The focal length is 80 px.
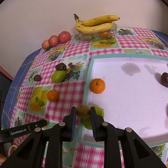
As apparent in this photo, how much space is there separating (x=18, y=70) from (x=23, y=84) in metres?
0.33

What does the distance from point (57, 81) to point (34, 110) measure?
0.464ft

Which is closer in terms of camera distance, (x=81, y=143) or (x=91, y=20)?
(x=81, y=143)

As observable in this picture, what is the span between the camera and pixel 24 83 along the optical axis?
14.31 inches

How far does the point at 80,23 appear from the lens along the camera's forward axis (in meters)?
0.29

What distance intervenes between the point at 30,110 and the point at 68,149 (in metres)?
0.21

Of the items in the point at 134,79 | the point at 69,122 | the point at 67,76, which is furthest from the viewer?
the point at 67,76

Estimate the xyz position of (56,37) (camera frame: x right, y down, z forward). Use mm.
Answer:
(-168, -295, 414)

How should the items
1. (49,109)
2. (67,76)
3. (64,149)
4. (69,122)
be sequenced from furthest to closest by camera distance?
1. (67,76)
2. (49,109)
3. (64,149)
4. (69,122)

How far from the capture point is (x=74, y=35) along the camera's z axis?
1.447 feet

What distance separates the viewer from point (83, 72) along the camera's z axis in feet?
0.82

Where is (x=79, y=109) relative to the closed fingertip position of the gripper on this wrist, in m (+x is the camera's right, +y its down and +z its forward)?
(-0.005, -0.003, -0.006)

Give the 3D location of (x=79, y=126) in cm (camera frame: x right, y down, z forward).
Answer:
(-0.9, 8.6, 14.3)

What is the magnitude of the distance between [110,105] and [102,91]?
0.04 meters

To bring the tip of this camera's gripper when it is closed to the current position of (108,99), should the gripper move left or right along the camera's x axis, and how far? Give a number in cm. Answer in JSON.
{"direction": "right", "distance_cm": 6.0}

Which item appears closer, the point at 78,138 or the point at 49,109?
the point at 78,138

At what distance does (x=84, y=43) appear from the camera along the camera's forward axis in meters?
0.34

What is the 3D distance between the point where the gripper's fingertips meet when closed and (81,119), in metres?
0.04

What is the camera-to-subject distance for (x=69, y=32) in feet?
1.45

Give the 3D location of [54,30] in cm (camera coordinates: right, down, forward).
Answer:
(-20.0, -37.7, 43.2)

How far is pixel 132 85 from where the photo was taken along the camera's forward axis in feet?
0.56

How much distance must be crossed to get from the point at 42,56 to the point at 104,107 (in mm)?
465

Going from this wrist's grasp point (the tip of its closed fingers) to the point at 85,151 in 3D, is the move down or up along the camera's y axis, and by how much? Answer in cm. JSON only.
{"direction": "down", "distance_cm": 10.6}

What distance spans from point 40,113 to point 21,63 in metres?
0.90

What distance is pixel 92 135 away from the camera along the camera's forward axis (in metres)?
0.15

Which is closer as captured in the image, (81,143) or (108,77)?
(81,143)

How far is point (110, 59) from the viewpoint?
22.3cm
